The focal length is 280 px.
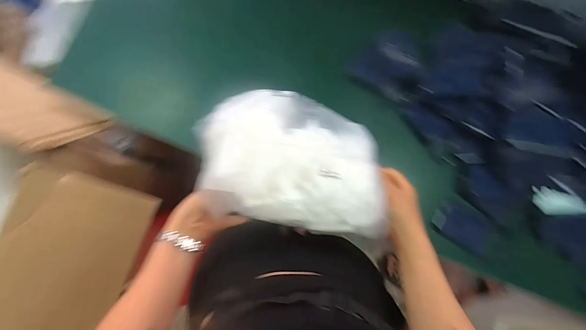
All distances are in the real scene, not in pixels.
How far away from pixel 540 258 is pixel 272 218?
0.597m

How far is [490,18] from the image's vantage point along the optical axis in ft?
1.836

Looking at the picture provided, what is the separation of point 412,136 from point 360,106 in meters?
0.167

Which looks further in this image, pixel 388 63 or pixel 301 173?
pixel 388 63

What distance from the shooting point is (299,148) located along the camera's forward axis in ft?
1.299

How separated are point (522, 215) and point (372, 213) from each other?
0.405 meters

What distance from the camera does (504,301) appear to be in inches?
32.52

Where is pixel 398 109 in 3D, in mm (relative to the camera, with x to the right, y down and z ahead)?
(243, -129, 655)

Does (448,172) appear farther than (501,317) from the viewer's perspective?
No

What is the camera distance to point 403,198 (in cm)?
44.8

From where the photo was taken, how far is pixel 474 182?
1.974ft

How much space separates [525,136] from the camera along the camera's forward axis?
62.6cm

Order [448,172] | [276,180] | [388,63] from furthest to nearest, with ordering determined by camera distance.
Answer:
1. [388,63]
2. [448,172]
3. [276,180]

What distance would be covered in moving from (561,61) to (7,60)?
156.0 centimetres

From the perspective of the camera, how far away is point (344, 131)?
44.5 centimetres

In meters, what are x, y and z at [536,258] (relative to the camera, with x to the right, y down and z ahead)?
(0.514, 0.198, 0.598)

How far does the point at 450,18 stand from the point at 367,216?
488 millimetres

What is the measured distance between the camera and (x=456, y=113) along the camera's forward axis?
582 mm

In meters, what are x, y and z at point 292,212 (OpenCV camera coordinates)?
(-0.001, 0.068, 0.399)

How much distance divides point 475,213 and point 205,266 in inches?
22.02

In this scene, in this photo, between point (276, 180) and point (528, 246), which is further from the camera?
point (528, 246)

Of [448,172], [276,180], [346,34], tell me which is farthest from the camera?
[346,34]

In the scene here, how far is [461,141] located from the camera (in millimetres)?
597
